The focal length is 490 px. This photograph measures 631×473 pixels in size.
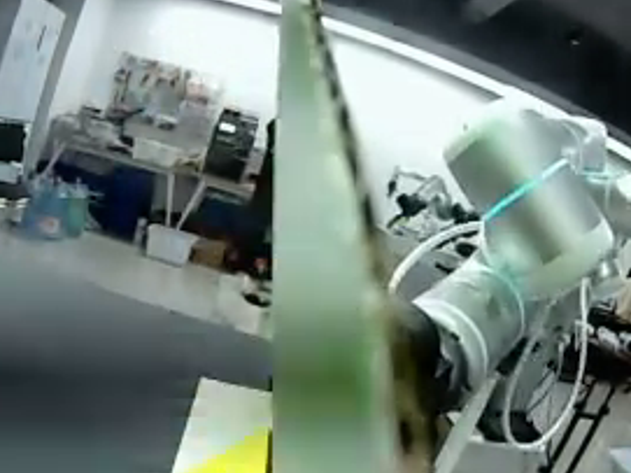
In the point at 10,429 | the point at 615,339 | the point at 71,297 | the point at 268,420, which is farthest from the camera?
the point at 615,339

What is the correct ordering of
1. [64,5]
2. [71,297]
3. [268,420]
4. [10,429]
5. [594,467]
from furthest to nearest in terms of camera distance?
[64,5] > [594,467] > [71,297] > [268,420] > [10,429]

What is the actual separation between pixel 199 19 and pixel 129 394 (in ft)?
15.986

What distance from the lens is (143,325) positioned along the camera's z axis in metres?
0.602

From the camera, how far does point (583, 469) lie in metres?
2.205

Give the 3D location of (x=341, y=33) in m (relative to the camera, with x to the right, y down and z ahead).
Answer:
(0.272, -2.018, 4.614)

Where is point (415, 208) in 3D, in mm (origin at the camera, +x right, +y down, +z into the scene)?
(451, -127, 2186)

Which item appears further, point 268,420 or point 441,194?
point 441,194

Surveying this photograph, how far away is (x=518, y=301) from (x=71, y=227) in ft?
12.400

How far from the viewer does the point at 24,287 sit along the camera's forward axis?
0.577 metres

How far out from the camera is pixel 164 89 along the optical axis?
459.1 centimetres

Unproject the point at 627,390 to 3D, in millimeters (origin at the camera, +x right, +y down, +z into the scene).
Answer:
(3459, 1635, 4436)

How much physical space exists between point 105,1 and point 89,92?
97.4cm

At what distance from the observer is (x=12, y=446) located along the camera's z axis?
0.287m

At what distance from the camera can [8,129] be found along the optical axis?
171.4cm

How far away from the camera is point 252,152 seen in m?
4.374

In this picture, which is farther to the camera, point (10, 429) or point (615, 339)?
point (615, 339)

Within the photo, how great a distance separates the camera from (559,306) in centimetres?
177.7

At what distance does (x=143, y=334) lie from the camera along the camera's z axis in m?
0.578

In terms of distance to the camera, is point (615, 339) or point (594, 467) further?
point (594, 467)

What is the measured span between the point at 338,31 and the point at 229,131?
1.481 m

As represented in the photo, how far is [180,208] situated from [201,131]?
2.760 ft

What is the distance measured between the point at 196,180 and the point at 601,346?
11.686ft
